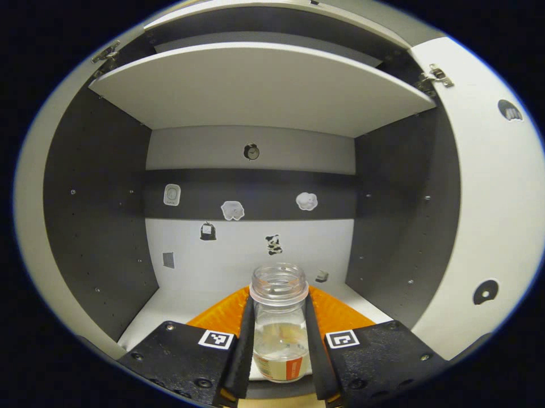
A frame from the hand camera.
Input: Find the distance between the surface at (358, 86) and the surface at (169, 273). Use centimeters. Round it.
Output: 53
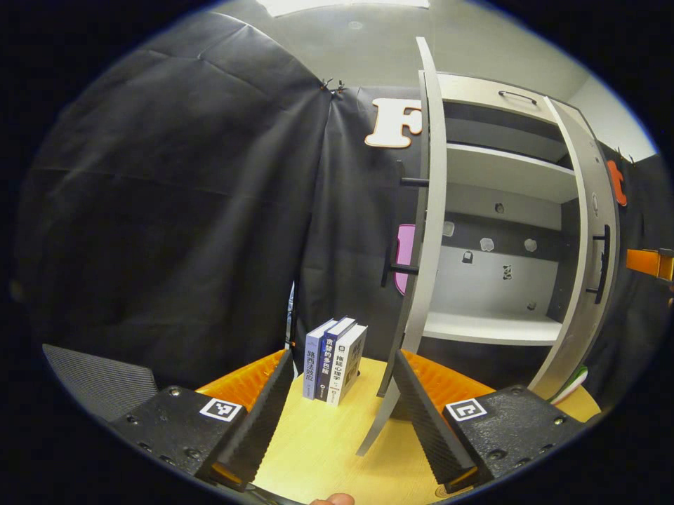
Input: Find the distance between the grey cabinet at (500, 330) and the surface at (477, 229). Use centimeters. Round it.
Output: 35
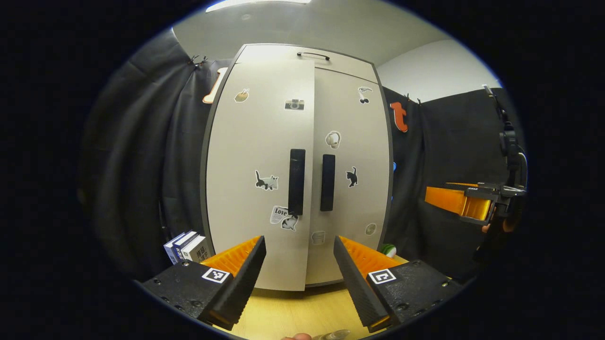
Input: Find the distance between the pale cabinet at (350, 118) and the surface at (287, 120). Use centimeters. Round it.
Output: 18
